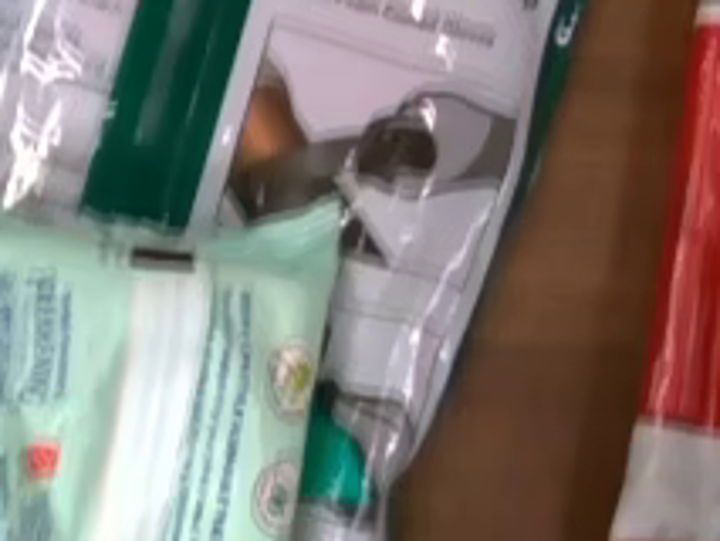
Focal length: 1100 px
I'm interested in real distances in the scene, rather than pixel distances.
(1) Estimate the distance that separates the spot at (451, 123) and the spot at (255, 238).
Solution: The distance is about 4.6 cm.
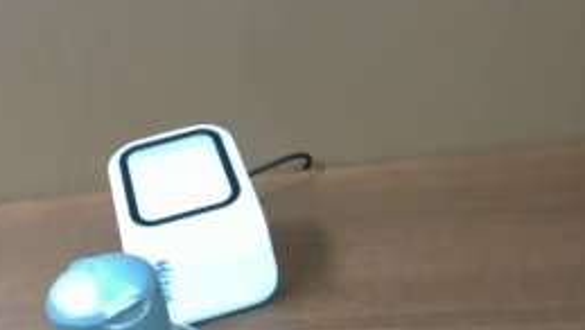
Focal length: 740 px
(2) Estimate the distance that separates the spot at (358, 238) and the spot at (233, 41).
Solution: The distance is about 19.5 cm.
